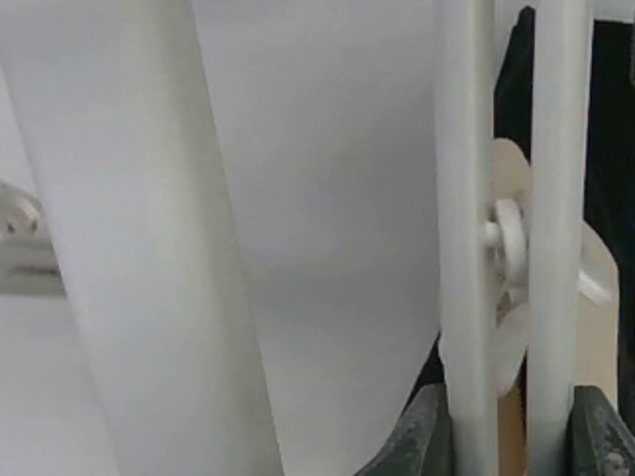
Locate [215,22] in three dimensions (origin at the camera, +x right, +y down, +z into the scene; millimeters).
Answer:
(-37, -84, 358)

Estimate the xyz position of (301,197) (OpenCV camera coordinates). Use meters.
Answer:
(-0.004, -0.015, 0.335)

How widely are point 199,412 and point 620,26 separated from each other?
0.230 metres

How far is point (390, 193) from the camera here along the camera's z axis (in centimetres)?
32.3

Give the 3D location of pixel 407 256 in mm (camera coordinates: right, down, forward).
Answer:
(34, 7, 317)

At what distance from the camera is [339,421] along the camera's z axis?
1.037 feet

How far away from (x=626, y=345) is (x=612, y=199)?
5.2 cm

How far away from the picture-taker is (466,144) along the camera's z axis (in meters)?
0.126

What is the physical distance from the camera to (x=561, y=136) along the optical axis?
126 mm

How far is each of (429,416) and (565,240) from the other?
1.33 inches

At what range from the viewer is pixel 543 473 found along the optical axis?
0.437 ft

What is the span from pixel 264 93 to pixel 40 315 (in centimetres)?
12.3

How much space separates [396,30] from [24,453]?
0.711 feet

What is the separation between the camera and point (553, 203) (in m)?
0.127

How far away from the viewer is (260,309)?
33.4 cm

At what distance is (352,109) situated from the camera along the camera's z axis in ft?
1.093

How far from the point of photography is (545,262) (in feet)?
0.417
